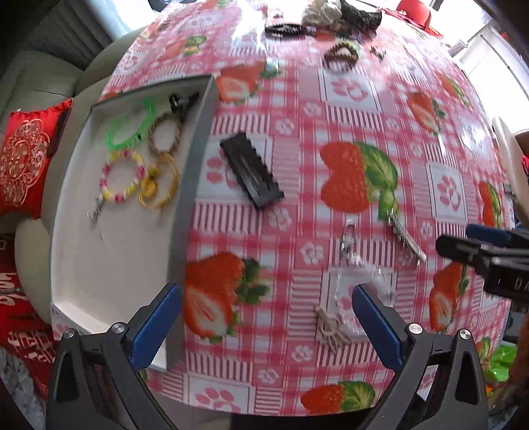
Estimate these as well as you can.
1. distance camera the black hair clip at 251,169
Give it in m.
0.178 meters
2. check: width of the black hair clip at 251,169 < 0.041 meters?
yes
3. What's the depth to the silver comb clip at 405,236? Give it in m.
0.162 meters
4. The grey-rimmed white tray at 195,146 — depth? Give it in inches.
6.4 inches
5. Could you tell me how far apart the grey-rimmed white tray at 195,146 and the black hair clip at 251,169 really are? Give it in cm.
5.5 centimeters
